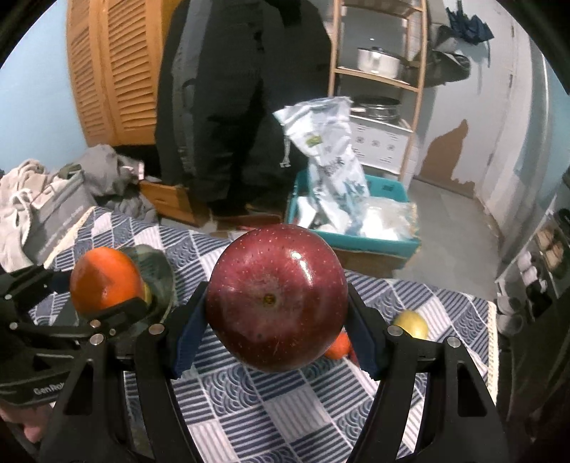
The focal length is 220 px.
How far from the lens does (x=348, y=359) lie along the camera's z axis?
297 mm

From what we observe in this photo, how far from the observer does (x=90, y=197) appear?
54.6 cm

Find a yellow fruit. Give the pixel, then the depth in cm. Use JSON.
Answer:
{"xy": [410, 323], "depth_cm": 26.7}

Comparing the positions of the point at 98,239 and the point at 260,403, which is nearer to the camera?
the point at 260,403

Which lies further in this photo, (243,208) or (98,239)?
(243,208)

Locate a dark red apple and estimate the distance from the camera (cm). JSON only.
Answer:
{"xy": [276, 297], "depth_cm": 8.6}

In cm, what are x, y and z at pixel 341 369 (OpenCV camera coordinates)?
(10.3, 21.9, 28.6)

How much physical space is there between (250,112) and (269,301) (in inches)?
21.30

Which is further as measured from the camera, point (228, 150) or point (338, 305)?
point (228, 150)

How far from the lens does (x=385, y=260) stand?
0.528m

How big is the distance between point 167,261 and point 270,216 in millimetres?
534

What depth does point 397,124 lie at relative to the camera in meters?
0.630

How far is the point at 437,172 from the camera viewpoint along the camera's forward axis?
128.5cm

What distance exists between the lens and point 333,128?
525 millimetres

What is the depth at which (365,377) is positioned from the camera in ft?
0.892

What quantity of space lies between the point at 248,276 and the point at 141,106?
2.835 feet

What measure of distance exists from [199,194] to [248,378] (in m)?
0.523

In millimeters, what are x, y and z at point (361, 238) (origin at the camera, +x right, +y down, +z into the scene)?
(199, 18, 488)

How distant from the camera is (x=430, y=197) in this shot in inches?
48.56
